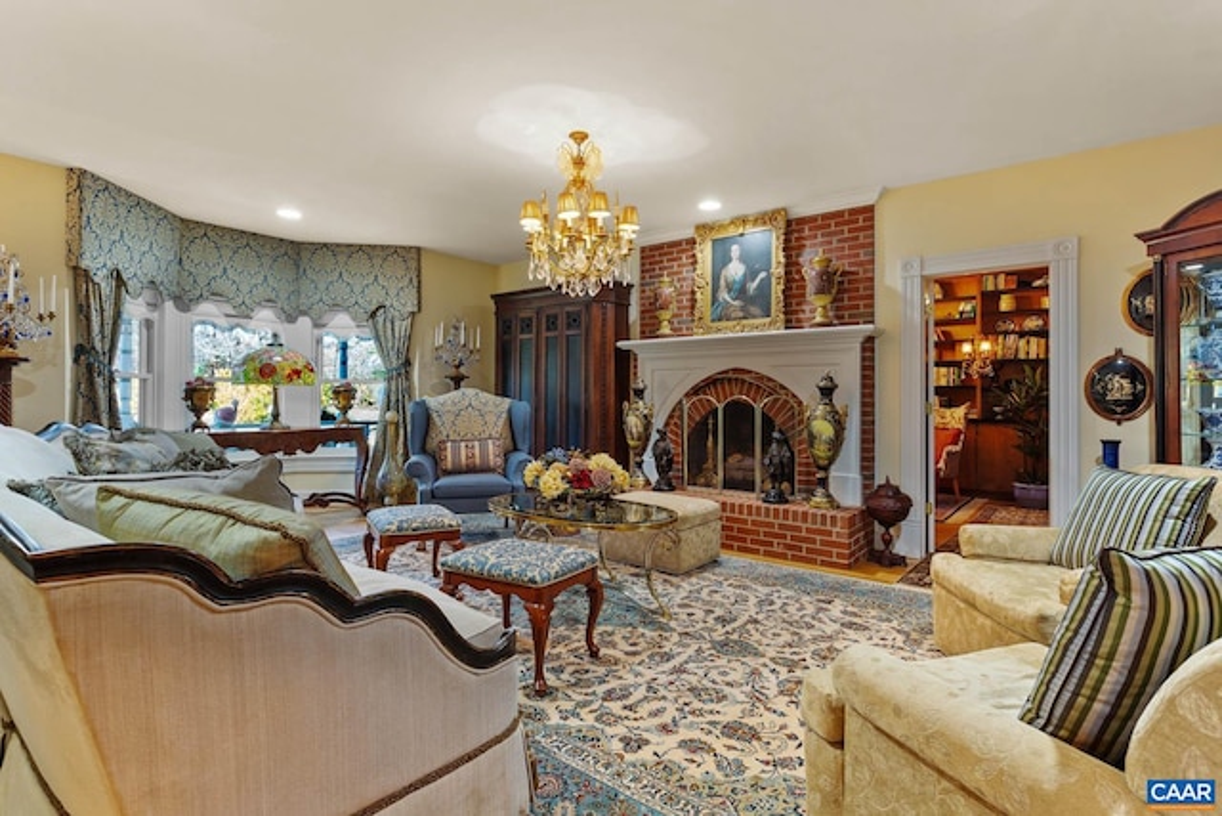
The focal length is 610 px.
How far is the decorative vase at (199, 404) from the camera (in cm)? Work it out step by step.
Edge pixels: (201, 378), (194, 430)
Real size ≈ 38.9 cm
Size in pixels = √((201 - 194)² + (430 - 378)²) = 52 px
Depth = focal length · real size / size in pixels = 610 · 38.9 / 52 = 456.3 cm
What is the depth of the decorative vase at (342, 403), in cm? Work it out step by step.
Edge pixels: (341, 382), (348, 423)
Real size ≈ 37.4 cm
Size in pixels = √((348 - 341)² + (423 - 382)²) = 42 px
Depth = focal length · real size / size in pixels = 610 · 37.4 / 42 = 543.2 cm
